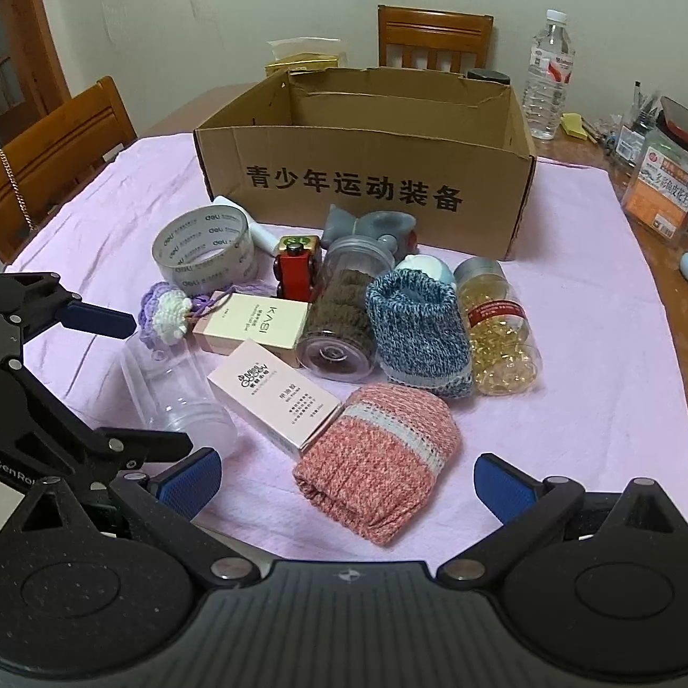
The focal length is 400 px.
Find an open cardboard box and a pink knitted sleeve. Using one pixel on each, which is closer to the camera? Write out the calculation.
Open cardboard box: at (363, 175), depth ~ 29.3 cm
Pink knitted sleeve: at (379, 461), depth ~ 19.7 cm
Compare the depths: 19.7 < 29.3
Answer: pink knitted sleeve
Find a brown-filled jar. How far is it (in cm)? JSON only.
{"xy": [336, 328], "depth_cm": 23.8}
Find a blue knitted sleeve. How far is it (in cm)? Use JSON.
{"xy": [416, 334], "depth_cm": 20.9}
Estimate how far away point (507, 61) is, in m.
0.97
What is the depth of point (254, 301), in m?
0.28
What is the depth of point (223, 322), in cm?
26.9
